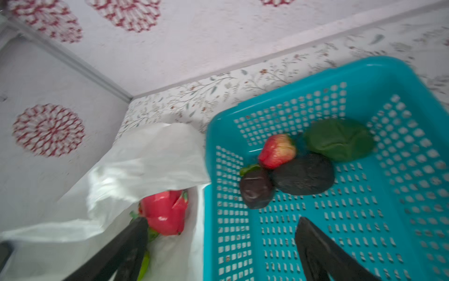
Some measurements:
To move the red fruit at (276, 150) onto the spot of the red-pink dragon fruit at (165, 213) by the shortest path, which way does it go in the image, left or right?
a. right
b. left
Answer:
b.
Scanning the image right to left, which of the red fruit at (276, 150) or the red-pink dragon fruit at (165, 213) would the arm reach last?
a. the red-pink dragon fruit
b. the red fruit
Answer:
a.
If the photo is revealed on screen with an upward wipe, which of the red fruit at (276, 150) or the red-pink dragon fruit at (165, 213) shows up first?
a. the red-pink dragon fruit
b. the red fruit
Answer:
a.
